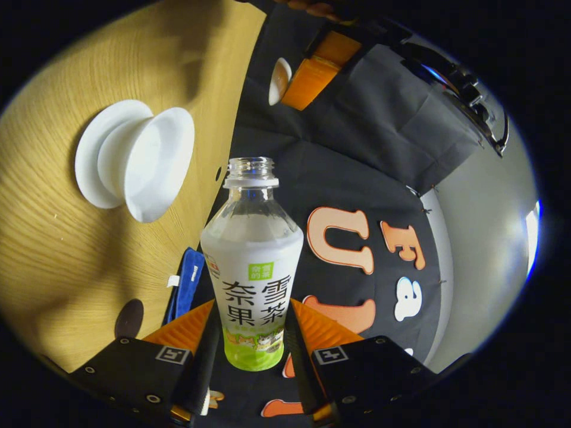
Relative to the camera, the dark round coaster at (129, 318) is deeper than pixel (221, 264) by 3 inches.
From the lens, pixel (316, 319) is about 4 inches away.
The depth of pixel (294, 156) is 31 inches.
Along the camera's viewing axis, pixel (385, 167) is 39 inches out.
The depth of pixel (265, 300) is 3 inches.
